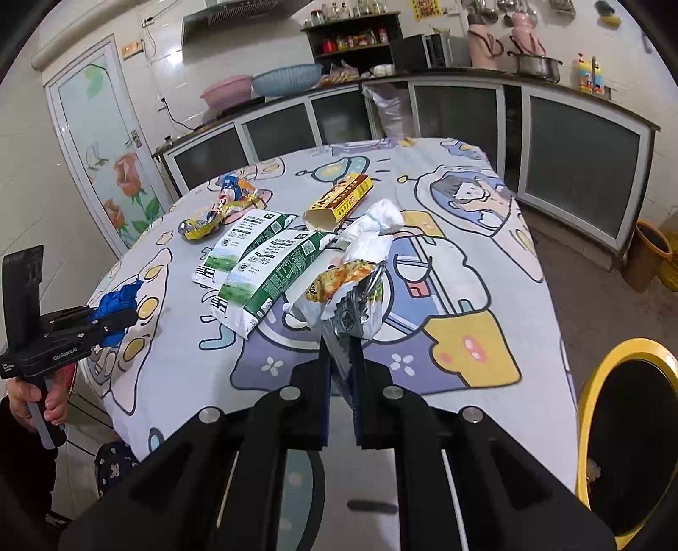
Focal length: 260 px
Input: What's the depth to point [466, 230]?
Output: 0.29 m
Input: Please report the distance between the lens and point [479, 151].
Output: 0.55 m
Input: Work out how far point [228, 170] is from point [251, 106].
Output: 0.42 m
